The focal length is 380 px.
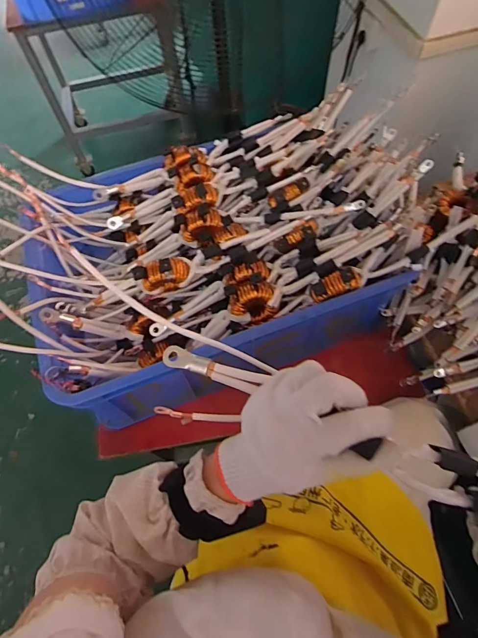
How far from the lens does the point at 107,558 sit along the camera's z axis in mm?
329

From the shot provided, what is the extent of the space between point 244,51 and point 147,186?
4.226 ft

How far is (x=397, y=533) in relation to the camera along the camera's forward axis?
0.53 m

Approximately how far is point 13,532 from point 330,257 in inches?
57.21

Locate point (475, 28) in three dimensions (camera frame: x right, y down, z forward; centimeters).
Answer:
(69.3, -84.9, 109.8)

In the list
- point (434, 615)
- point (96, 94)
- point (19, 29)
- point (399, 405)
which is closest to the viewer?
point (434, 615)

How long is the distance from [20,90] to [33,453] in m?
1.99

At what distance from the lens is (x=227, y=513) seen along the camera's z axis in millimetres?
329

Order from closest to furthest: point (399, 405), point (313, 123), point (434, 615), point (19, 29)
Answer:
point (434, 615)
point (399, 405)
point (313, 123)
point (19, 29)

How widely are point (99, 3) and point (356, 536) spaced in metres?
1.81

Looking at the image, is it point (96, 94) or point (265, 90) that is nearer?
point (265, 90)

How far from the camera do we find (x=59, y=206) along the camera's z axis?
2.327 feet

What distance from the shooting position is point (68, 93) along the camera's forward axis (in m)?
2.04

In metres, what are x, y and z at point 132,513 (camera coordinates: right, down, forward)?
(-0.096, 0.175, 0.339)

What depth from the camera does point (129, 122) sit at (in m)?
2.04

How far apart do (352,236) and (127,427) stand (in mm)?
517

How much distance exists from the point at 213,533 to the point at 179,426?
1.142 feet

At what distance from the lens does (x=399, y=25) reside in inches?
45.47

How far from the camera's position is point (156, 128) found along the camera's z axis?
2078mm

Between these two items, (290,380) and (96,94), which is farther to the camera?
(96,94)

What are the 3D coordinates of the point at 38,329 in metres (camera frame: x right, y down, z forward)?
(-0.307, 0.016, 0.577)

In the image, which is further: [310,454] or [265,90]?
[265,90]

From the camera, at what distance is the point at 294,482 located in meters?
0.27
